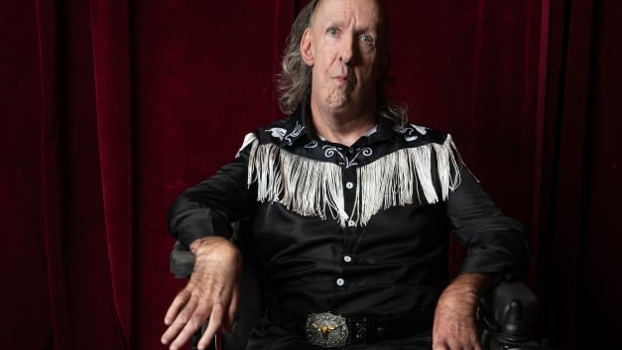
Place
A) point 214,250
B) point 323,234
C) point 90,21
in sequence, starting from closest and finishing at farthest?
point 214,250, point 323,234, point 90,21

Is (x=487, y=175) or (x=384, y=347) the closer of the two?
(x=384, y=347)

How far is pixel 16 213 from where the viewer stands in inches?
88.6

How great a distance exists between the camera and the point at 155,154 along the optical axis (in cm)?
235

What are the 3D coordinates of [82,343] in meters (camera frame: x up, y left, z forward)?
(-0.57, 0.78, 2.33)

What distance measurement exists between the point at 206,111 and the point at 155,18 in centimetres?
35

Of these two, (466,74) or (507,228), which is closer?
(507,228)

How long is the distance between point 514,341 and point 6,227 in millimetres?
1693

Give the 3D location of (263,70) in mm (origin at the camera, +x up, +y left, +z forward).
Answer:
(356, 162, 2338)

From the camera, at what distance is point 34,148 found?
7.39ft

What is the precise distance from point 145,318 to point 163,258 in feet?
0.73

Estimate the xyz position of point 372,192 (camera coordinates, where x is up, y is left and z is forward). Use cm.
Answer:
(-4, -15, 166)

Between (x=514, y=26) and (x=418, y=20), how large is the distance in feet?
1.08

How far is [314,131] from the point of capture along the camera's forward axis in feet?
5.82

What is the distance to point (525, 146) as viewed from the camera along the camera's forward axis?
2.37 metres

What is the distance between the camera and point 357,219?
165cm

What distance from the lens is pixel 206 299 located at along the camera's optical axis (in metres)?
1.30

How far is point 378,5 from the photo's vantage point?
1730 millimetres

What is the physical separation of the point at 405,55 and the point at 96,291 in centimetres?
133

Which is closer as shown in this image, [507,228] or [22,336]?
[507,228]

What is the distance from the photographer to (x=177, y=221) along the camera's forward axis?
1.54 metres

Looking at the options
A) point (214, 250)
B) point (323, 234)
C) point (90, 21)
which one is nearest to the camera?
point (214, 250)

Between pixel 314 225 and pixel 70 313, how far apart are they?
110cm
